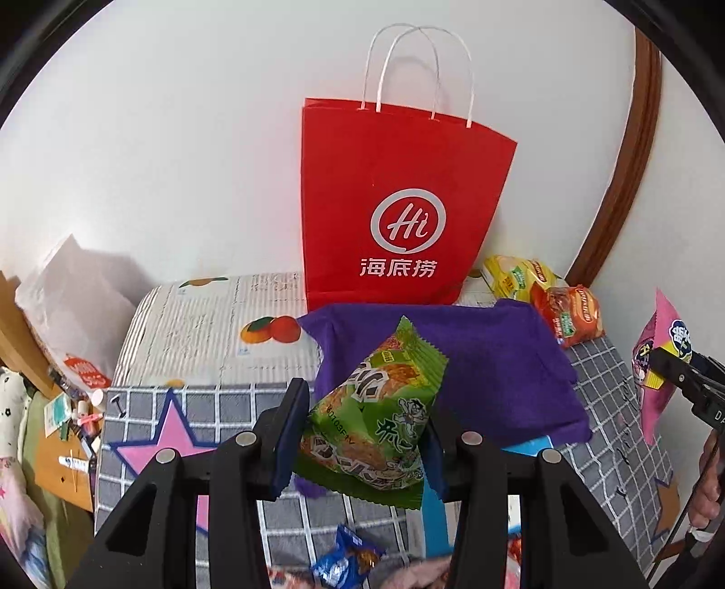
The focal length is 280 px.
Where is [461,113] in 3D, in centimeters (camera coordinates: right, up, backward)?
(14.9, 28.8, -30.1)

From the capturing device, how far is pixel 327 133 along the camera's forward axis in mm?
201

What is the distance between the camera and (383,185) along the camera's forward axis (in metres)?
0.25

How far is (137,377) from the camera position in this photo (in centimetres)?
27.8

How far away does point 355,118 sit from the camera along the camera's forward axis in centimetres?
19.3

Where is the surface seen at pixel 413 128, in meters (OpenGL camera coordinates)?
(0.050, 0.168, -0.206)

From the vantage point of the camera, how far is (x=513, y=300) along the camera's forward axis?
15.78 inches

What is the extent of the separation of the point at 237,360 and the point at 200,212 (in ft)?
0.73

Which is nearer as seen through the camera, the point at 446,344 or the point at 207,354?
the point at 207,354

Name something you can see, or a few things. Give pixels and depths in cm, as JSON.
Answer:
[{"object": "bed", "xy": [190, 410], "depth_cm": 26.3}, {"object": "red paper bag", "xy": [394, 190], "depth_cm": 25.4}, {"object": "purple towel", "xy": [498, 362], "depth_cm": 35.5}, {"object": "green snack packet", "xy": [380, 416], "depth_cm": 8.7}]

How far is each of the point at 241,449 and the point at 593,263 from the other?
0.82 metres

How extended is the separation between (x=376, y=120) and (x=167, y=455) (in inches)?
10.26

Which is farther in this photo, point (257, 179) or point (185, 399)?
point (257, 179)

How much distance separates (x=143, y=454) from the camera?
214 millimetres

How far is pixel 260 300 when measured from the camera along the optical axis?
0.40 meters

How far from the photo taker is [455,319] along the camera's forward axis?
1.237ft

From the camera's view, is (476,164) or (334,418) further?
(476,164)

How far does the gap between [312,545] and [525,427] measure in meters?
0.28
